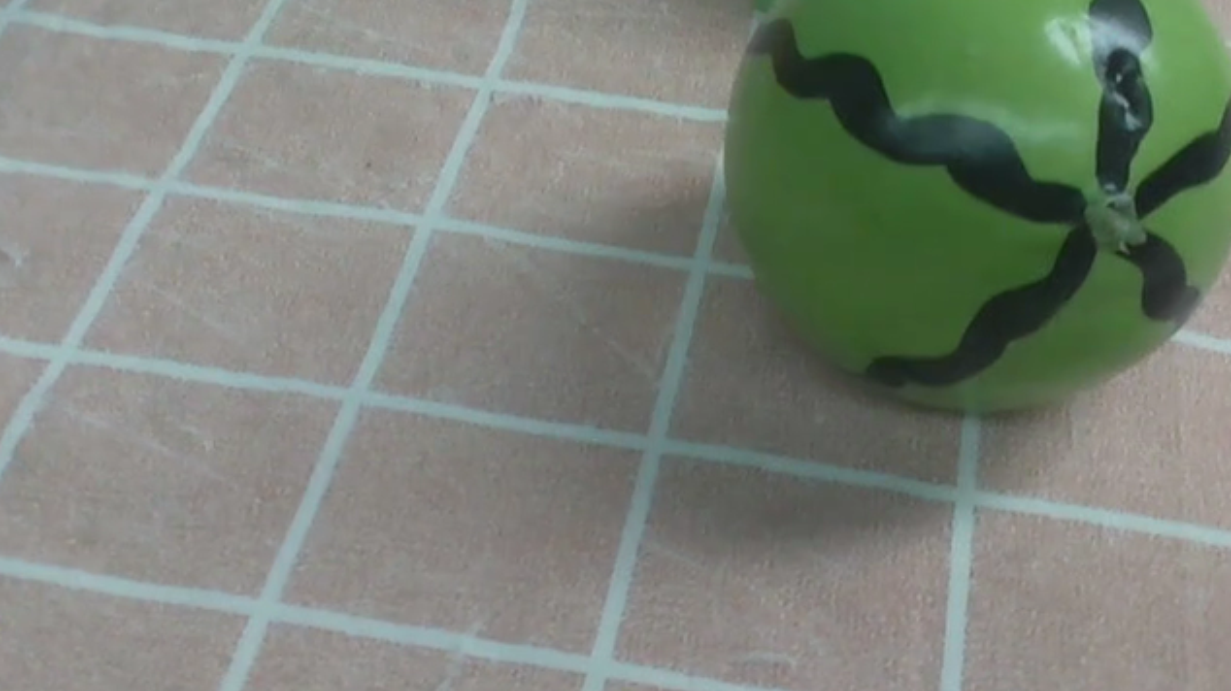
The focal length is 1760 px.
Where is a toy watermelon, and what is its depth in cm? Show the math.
Pixel: (987, 142)
Edge pixels: (760, 27), (1214, 279)
Span in pixels = √((1214 - 760)² + (279 - 27)²) = 519 px
Real span ≈ 7.1 cm
Depth = focal length × real span / span in pixels = 1760 × 7.1 / 519 = 24.1 cm
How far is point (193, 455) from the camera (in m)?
0.269
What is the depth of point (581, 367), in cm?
28.1
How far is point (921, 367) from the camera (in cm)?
24.9
